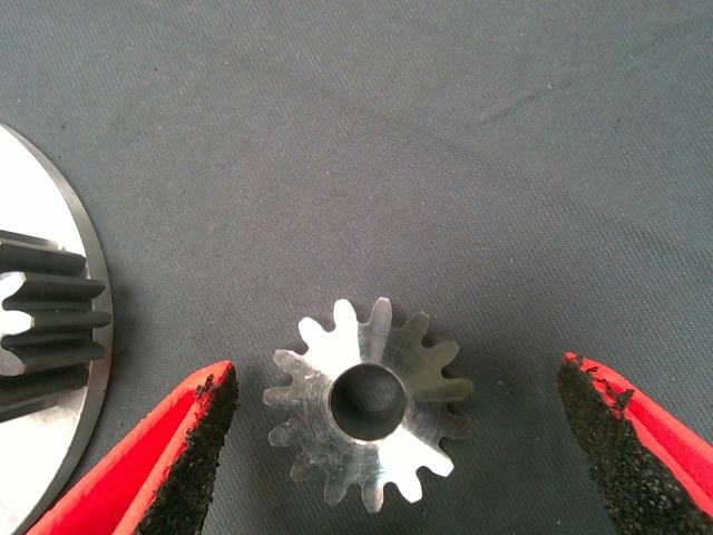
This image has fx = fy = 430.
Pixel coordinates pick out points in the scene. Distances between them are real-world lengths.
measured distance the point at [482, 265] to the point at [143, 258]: 8.9 centimeters
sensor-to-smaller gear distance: 10.3 centimeters
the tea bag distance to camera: tea bag not found
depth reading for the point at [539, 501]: 10.4 centimeters
